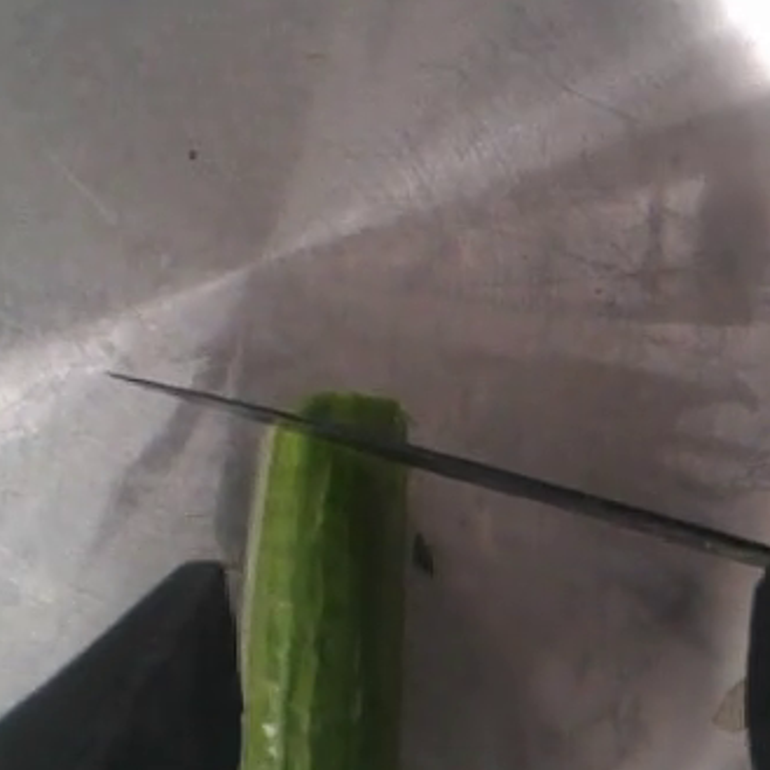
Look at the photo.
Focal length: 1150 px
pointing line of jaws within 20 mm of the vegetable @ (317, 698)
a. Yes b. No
b

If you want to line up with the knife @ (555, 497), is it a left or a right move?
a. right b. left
a

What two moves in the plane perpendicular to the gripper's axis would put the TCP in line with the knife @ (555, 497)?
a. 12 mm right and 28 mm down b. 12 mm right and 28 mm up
a

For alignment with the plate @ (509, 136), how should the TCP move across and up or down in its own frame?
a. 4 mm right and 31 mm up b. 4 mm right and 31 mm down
a

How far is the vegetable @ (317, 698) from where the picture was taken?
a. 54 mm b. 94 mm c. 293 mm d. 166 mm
d

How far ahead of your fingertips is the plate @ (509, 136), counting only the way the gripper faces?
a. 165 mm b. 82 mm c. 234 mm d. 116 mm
d

